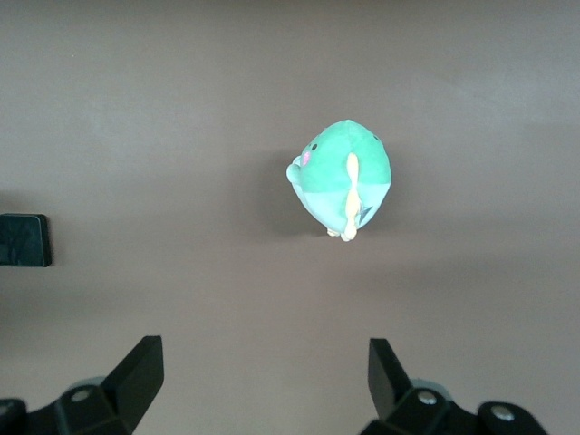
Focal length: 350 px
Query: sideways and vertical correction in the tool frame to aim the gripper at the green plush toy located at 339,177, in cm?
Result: 6.2 centimetres to the right, then 7.9 centimetres up
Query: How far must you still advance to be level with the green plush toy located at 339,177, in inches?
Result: 8.4 inches
